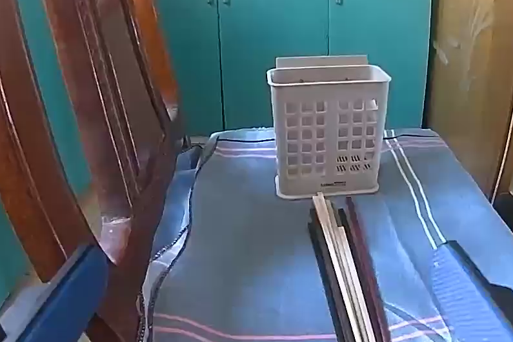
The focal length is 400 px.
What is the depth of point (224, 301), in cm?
32.7
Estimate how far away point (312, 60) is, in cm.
50.4
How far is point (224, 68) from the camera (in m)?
1.532
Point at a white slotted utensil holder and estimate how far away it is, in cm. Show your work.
Pixel: (326, 132)
Edge pixels: (273, 129), (384, 126)
Span in pixels = √((384 − 273)² + (129 − 126)²) = 111 px
Physical span ≈ 13.5 cm
Depth = focal length × physical span ÷ span in pixels = 400 × 13.5 ÷ 111 = 48.6 cm
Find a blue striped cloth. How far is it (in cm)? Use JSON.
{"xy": [259, 300], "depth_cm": 33.4}
